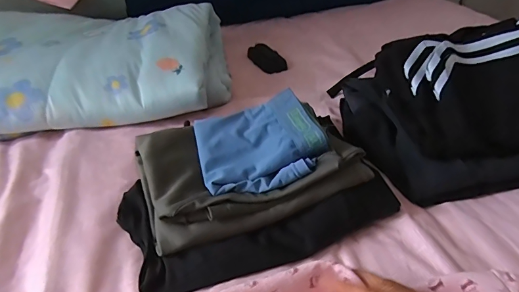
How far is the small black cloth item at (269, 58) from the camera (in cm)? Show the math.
Edge pixels: (251, 46), (282, 71)
Physical size ≈ 8.4 cm
Size in the image = √((282 - 251)² + (71 - 46)²) = 40 px
Focal length ≈ 380 px
Distance = focal length × physical size / size in the image = 380 × 8.4 / 40 = 79.8 cm
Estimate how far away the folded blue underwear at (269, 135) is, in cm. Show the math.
Edge pixels: (202, 173), (324, 130)
Physical size ≈ 14.9 cm
Size in the image = √((324 - 202)² + (173 - 130)²) = 129 px
Distance = focal length × physical size / size in the image = 380 × 14.9 / 129 = 43.9 cm
